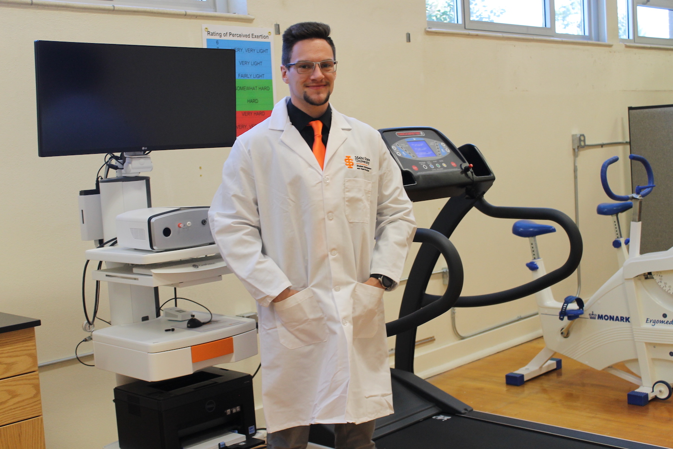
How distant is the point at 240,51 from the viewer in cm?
287

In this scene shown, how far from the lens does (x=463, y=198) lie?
263 cm

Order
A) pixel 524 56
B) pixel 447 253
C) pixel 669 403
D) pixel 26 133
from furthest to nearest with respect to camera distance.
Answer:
1. pixel 524 56
2. pixel 669 403
3. pixel 26 133
4. pixel 447 253

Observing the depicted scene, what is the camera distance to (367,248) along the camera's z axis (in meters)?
1.93

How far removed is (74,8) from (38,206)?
2.56 ft

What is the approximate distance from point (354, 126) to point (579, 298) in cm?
194

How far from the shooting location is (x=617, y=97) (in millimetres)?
4973

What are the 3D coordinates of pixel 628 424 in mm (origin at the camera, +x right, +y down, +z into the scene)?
(1316, 901, 2828)

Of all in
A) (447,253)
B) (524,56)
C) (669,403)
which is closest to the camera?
(447,253)

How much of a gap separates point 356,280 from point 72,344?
4.25 feet

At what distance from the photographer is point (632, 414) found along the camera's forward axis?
9.68 ft

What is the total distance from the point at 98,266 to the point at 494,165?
8.67 feet

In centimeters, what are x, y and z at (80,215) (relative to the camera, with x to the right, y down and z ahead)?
(-88, -3, 215)

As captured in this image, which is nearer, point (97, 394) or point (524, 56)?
point (97, 394)

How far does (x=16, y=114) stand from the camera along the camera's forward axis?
7.68 feet

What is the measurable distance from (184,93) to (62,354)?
114cm

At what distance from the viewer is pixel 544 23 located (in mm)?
4727

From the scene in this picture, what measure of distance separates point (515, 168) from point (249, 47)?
83.8 inches

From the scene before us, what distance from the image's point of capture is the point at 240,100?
2.90 m

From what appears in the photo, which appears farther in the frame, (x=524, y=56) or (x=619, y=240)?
(x=524, y=56)

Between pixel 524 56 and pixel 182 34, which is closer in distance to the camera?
pixel 182 34

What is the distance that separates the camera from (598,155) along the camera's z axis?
4844mm

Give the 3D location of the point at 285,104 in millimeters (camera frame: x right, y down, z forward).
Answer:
(-160, -376, 1972)
